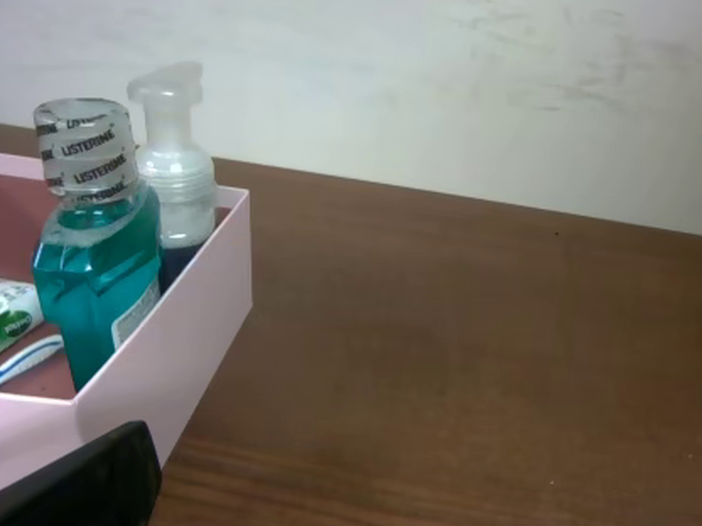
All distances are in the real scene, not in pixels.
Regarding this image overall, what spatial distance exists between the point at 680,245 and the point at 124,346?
552 mm

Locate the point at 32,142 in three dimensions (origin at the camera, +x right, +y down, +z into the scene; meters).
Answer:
(-0.350, -0.135, 0.651)

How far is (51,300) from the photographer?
0.226 meters

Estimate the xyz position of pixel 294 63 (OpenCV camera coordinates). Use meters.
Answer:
(-0.058, -0.212, 0.585)

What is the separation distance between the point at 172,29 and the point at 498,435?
52.3 cm

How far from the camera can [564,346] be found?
39.4 cm

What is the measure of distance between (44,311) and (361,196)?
39.9cm

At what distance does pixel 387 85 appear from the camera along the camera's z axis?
57.6cm

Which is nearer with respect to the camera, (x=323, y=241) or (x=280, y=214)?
(x=323, y=241)

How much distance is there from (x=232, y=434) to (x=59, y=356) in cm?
12.2

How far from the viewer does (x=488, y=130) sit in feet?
1.892

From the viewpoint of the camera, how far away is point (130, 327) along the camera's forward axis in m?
0.245

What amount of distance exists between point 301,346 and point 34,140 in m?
0.465

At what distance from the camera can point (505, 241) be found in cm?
53.0

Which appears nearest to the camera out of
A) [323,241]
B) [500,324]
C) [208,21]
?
[500,324]

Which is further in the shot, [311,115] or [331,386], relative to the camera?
[311,115]

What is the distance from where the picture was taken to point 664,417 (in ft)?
1.101

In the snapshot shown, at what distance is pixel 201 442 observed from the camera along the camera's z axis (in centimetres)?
30.7

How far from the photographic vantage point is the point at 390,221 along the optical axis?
21.57 inches

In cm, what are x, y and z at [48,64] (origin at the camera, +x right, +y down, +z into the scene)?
(-33.3, -22.1, 64.6)

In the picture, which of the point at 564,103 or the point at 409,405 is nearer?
the point at 409,405

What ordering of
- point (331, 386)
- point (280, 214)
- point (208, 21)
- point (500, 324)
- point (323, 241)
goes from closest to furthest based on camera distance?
1. point (331, 386)
2. point (500, 324)
3. point (323, 241)
4. point (280, 214)
5. point (208, 21)

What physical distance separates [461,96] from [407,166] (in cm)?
9.9
